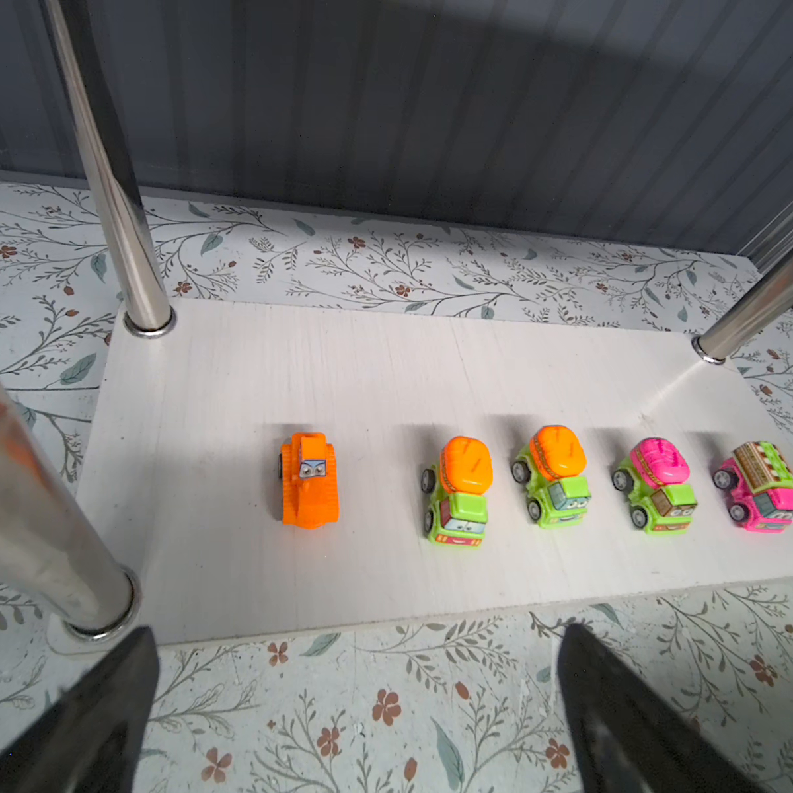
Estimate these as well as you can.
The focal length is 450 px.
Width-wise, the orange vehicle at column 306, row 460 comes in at 2.7 centimetres.
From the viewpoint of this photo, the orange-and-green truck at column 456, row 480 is 23.3 centimetres away.
